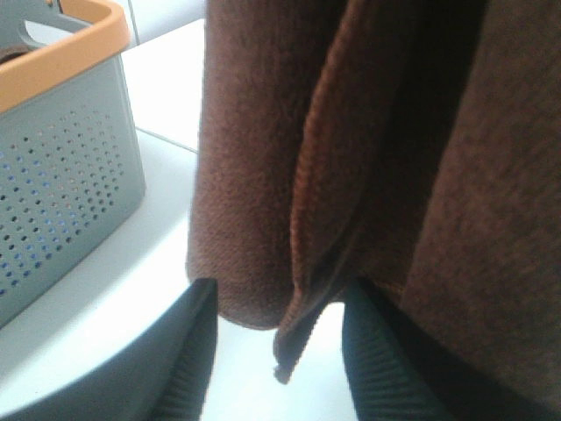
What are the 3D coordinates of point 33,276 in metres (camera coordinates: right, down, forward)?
(-0.196, 0.065, 0.352)

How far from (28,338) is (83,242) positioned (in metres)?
0.086

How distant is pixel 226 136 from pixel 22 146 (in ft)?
0.840

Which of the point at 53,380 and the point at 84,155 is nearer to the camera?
the point at 53,380

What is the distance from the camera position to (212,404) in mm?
304

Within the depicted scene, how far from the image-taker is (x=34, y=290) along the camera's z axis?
0.359 metres

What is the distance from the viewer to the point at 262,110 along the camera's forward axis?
9.5 centimetres

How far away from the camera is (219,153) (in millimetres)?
106

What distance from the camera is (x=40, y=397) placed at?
30.9 centimetres

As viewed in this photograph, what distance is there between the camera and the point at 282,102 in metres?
0.093

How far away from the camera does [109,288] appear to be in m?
0.380

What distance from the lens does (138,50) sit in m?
0.763

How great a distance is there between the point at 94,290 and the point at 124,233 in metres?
0.068

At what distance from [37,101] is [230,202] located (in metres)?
0.248

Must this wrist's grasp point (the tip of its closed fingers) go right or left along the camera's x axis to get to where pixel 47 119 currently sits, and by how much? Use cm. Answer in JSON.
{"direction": "left", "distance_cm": 16.3}

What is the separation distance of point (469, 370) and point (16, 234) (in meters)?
0.333

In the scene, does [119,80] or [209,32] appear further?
[119,80]

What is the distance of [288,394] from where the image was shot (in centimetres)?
30.9

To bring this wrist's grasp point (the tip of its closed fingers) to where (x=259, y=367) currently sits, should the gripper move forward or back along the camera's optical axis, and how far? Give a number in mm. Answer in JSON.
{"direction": "forward", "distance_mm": 204}

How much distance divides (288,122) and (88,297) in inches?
13.30

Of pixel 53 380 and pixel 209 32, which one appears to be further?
pixel 53 380

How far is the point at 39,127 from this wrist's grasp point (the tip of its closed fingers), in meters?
0.262

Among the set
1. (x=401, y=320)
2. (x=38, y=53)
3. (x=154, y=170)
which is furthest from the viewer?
(x=154, y=170)

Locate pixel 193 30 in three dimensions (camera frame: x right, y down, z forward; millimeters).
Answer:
(-165, -312, 834)

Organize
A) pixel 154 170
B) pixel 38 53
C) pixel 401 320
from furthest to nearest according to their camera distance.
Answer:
pixel 154 170
pixel 38 53
pixel 401 320

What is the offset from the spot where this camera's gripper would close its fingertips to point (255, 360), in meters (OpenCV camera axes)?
(-0.019, 0.092, 0.207)

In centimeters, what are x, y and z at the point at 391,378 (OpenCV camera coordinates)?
(2.0, 3.4, 8.2)
